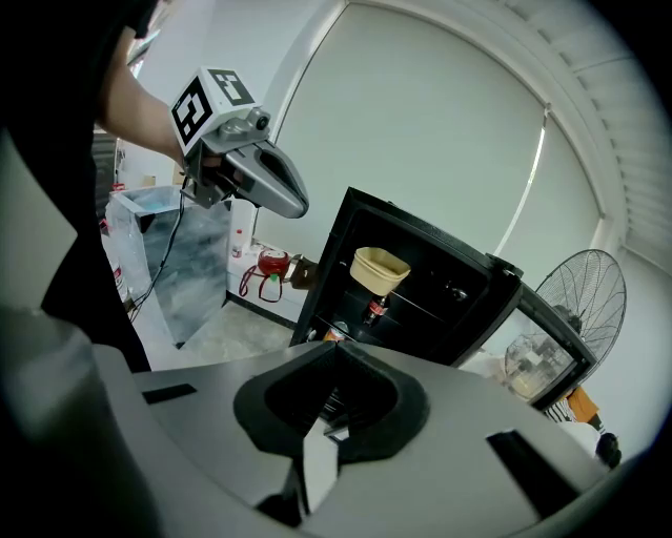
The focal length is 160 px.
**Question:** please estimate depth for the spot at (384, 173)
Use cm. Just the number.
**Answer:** 86.4

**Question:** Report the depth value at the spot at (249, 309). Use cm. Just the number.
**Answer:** 119.4

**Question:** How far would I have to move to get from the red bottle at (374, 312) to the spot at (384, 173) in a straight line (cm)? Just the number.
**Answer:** 82.3

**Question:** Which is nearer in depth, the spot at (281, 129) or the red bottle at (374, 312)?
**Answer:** red bottle at (374, 312)

